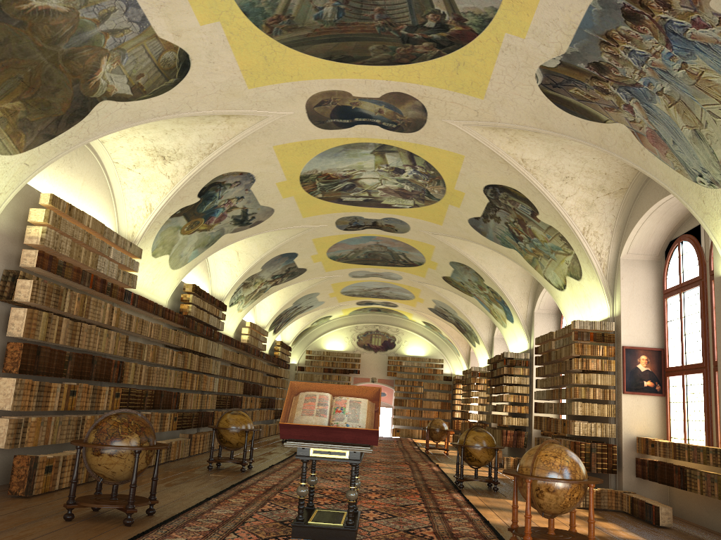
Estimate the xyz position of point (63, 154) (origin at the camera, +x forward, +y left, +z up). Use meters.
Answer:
(10.29, 4.90, 2.12)

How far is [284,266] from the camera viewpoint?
2354 centimetres

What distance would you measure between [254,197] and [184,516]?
9394 millimetres

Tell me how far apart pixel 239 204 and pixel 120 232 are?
319cm

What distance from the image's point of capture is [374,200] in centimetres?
1784

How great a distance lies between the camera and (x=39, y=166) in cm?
1005

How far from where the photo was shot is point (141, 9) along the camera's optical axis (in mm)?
8611

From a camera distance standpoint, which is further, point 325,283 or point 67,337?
point 325,283

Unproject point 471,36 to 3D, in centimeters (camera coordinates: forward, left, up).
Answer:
(946, -168, 374)

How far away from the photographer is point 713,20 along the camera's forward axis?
6.99 meters

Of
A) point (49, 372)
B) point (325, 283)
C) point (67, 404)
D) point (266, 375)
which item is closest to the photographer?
point (49, 372)

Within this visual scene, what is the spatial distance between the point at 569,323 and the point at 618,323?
329 cm

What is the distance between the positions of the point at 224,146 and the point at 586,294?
9.03 meters

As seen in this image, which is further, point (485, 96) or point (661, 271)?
point (661, 271)

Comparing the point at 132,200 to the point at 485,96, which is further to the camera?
the point at 132,200

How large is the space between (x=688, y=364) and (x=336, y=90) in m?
8.57

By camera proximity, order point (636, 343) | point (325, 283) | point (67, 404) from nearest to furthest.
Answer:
1. point (67, 404)
2. point (636, 343)
3. point (325, 283)

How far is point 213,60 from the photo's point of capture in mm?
10227

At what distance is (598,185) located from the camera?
12.9 metres

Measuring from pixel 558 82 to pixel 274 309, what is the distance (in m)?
21.4

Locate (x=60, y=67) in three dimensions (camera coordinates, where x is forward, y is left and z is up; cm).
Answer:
(886, 425, 305)

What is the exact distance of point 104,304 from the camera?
12.4 meters

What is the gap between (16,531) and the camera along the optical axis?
23.8 feet
